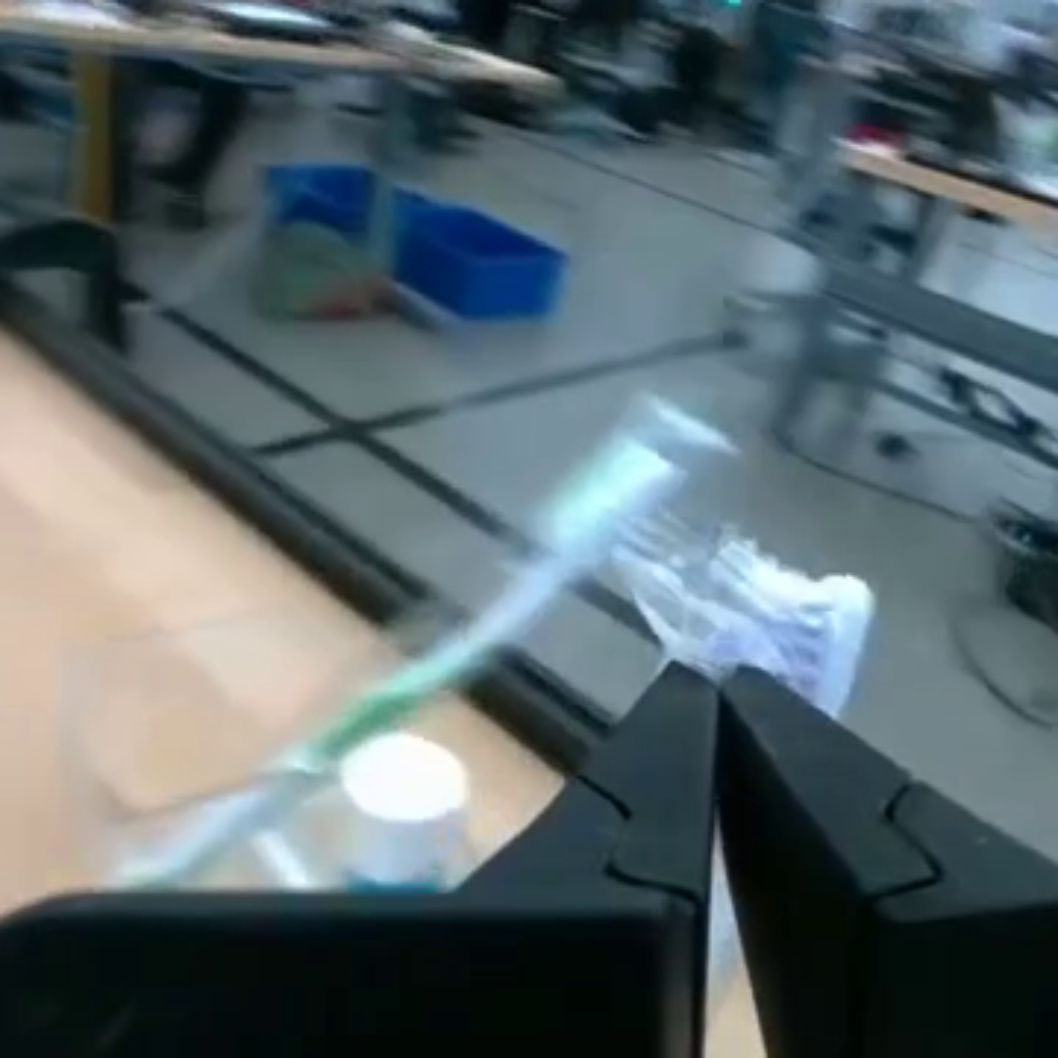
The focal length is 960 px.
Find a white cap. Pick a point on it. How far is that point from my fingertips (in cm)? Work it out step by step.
Where the fingertips would meet: pixel (708, 698), depth ≈ 10.9 cm
White cap: pixel (407, 777), depth ≈ 18.9 cm
Ahead = object depth - fingertip depth = 18.9 - 10.9 = 8.0 cm
Right of the fingertips ≈ -5.2 cm
Down from the fingertips ≈ 2.9 cm
Total distance = √(ahead² + right² + down²) = √(8.0² + (-5.2)² + 2.9²) = 10.0 cm
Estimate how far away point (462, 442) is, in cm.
236.6
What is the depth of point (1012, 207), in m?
2.175
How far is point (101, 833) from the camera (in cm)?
27.3
